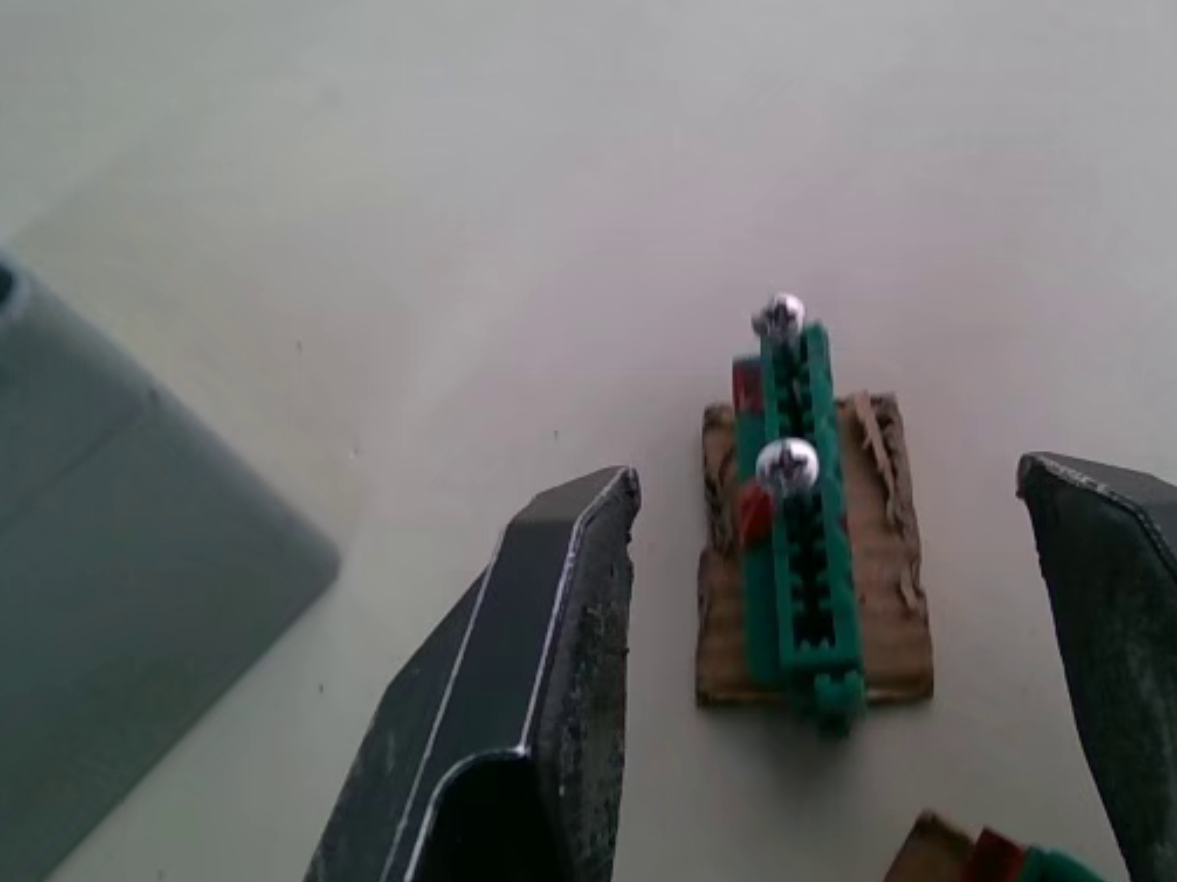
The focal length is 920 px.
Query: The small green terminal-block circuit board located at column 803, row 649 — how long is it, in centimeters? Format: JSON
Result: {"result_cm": 4.8}
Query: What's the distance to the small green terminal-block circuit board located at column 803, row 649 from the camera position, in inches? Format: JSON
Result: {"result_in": 4.1}
